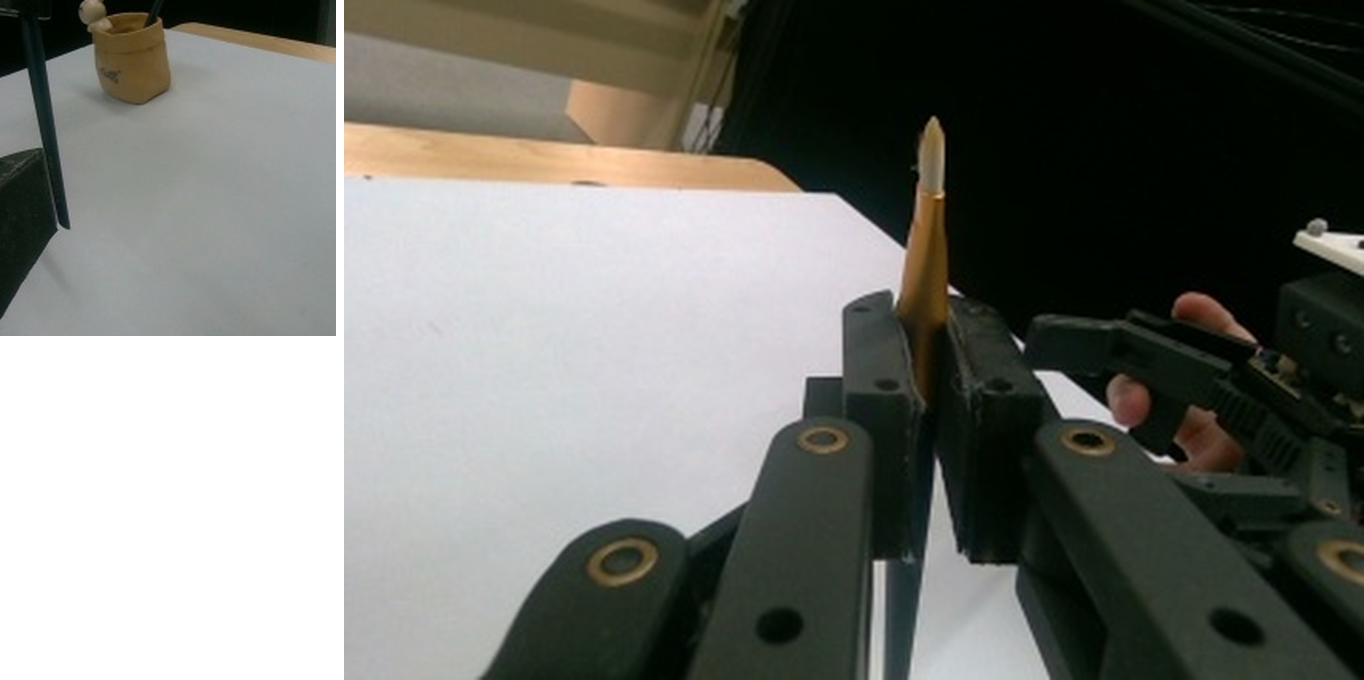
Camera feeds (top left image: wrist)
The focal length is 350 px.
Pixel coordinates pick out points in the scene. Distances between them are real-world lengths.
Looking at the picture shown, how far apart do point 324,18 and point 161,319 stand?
1601 millimetres

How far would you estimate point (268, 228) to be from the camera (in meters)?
0.22

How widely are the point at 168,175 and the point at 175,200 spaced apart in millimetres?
29

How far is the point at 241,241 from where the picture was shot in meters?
0.21

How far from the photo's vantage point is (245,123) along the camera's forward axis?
1.044 feet

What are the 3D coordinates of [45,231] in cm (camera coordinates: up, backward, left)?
(-1.5, -8.5, 2.9)

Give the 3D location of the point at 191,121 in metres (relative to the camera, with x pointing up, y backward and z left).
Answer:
(0.045, -0.335, -0.024)

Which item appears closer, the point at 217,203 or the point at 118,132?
the point at 217,203

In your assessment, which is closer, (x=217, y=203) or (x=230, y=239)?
(x=230, y=239)

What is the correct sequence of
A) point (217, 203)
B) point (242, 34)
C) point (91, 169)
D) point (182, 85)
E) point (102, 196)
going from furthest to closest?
point (242, 34) > point (182, 85) > point (91, 169) > point (102, 196) > point (217, 203)

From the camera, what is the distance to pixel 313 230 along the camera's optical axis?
0.687ft

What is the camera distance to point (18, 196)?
7.6cm

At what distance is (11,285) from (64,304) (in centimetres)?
14.1

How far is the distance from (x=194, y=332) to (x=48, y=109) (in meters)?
0.13

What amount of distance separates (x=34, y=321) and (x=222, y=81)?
302 millimetres

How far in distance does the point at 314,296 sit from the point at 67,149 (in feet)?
0.81

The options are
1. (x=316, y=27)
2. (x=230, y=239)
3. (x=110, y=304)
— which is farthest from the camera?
(x=316, y=27)

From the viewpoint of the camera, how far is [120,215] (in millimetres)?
248

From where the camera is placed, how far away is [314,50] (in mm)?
480

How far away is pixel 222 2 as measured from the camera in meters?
1.20

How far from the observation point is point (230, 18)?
1242mm

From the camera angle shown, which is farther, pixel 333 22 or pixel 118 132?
pixel 333 22

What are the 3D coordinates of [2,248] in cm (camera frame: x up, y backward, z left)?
(-1.6, -7.0, 3.2)
